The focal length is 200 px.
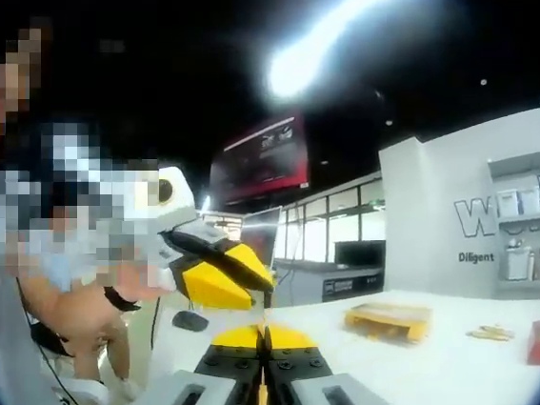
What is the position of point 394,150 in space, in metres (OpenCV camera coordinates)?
(1.863, -0.847, 2.563)

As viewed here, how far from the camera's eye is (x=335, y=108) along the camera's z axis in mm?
2312

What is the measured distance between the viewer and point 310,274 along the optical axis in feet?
7.406

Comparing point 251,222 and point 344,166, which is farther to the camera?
point 344,166

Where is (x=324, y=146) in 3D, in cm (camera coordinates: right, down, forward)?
(87.0, -92.3, 310.9)

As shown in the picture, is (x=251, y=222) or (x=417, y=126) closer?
(x=251, y=222)

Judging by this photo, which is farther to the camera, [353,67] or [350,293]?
[350,293]

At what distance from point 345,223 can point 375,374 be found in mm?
4210

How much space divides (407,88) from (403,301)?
2.380 meters

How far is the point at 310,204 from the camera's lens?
5253 millimetres

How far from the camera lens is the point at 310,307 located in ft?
2.239

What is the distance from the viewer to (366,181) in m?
3.844

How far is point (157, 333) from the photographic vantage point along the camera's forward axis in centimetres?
34.9

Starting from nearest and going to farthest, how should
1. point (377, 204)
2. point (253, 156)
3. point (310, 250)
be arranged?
point (253, 156) < point (377, 204) < point (310, 250)

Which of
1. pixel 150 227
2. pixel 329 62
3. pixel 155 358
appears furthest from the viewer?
pixel 329 62

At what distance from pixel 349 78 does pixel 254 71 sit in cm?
102.4

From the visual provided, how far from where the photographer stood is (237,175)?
3.121ft

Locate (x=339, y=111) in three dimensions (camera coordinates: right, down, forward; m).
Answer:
(0.905, -1.214, 2.368)

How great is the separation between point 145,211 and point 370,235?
12.947 ft

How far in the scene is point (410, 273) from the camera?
2037 mm

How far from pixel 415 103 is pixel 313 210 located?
12.053 feet

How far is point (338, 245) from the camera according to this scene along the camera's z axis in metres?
3.958

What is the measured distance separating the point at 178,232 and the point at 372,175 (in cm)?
418.8
